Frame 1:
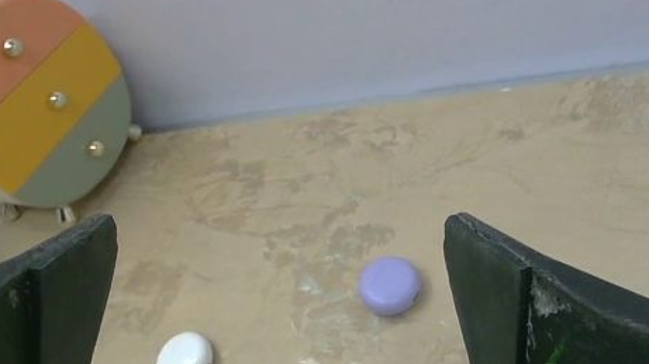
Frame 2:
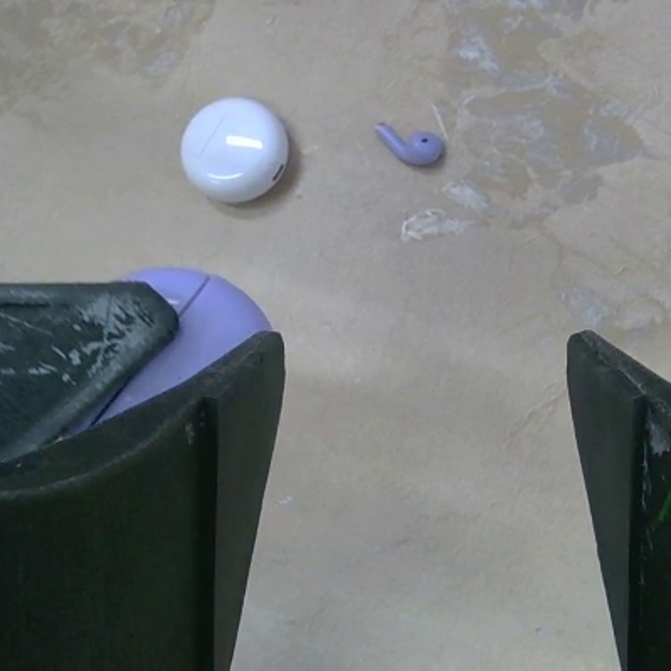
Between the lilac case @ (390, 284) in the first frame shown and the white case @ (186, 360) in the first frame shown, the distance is 17.9 cm.
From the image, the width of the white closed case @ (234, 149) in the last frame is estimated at 4.9 cm.
